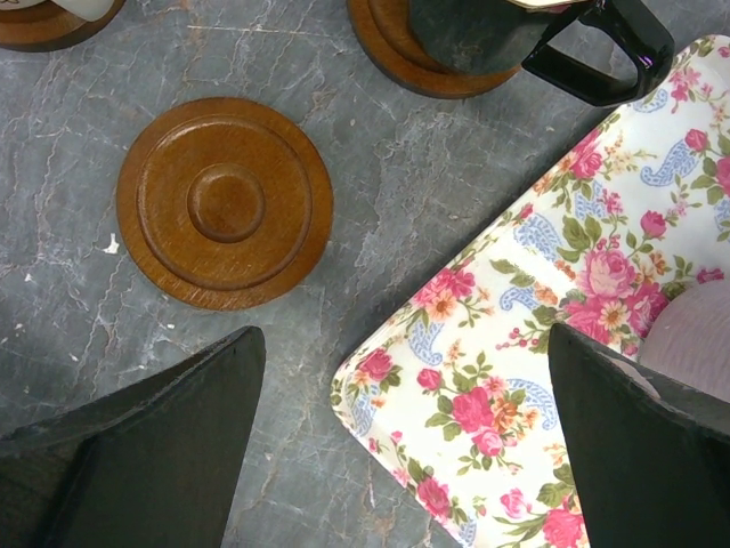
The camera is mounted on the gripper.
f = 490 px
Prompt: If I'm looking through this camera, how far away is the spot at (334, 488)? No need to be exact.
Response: Approx. 11 in

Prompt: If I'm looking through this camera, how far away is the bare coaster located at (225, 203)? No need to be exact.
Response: Approx. 10 in

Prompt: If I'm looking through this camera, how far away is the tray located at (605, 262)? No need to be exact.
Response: Approx. 11 in

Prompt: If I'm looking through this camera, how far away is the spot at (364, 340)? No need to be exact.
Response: Approx. 11 in

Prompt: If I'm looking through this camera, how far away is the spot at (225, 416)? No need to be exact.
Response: Approx. 5 in

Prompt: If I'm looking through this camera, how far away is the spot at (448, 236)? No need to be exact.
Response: Approx. 11 in

